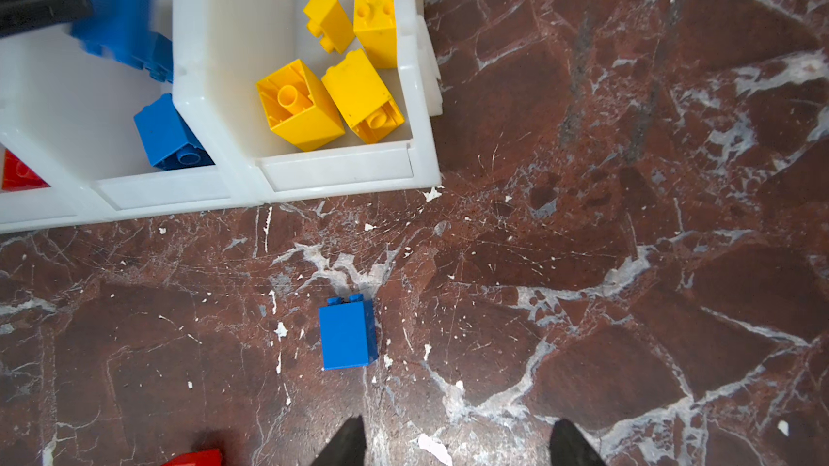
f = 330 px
Could you tell me how far to the left or right the blue plastic lego brick located at (347, 320) is from the fingers? Measure in inches. Round it. -> left: 3 inches
Could you tell me how far to the left or right the yellow brick located at (298, 106) is from the fingers? Measure in inches. Round it. -> left: 4 inches
how far do the fingers have to go forward to get to the blue plastic lego brick located at (347, 320)
Measure in inches. Round it. -> about 4 inches
how much further forward from the gripper tips to the yellow brick located at (298, 106)
Measure in inches. Round it. -> about 6 inches
